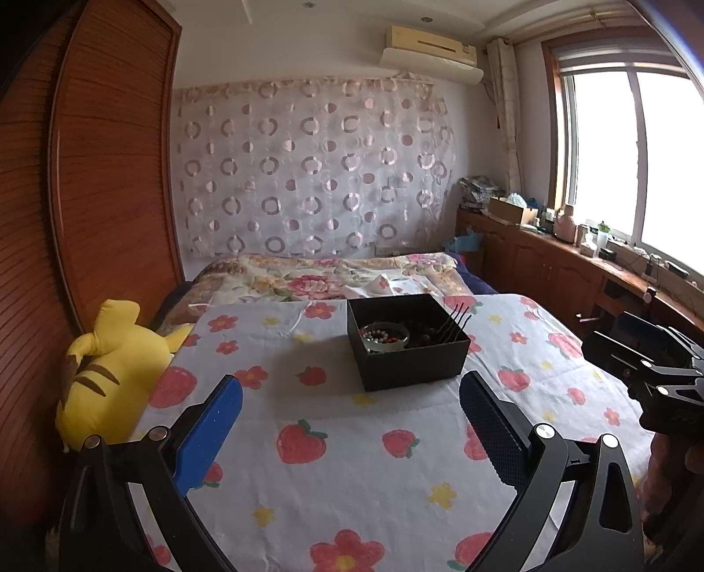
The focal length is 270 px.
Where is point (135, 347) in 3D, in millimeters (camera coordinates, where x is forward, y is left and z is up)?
(484, 513, -114)

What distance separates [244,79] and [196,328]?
2151mm

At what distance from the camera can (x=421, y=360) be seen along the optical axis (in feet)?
0.950

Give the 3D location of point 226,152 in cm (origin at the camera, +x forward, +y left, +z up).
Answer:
(172.2, 97.7, 115.0)

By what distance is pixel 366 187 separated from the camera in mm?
2046

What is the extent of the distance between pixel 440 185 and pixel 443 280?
4.072ft

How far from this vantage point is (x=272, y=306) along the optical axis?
1.575 feet

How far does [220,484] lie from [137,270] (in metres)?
0.987

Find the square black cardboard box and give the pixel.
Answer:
(407, 341)

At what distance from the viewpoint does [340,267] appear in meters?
1.426

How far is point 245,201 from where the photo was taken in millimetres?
1930

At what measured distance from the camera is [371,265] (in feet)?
4.762

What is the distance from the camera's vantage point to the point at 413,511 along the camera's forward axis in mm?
169

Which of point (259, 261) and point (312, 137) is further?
point (312, 137)

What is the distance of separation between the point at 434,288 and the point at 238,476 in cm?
114.1

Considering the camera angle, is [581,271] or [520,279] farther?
[520,279]

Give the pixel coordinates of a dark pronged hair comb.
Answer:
(456, 319)

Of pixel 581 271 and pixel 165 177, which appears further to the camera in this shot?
pixel 581 271

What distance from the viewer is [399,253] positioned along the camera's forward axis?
2.300m
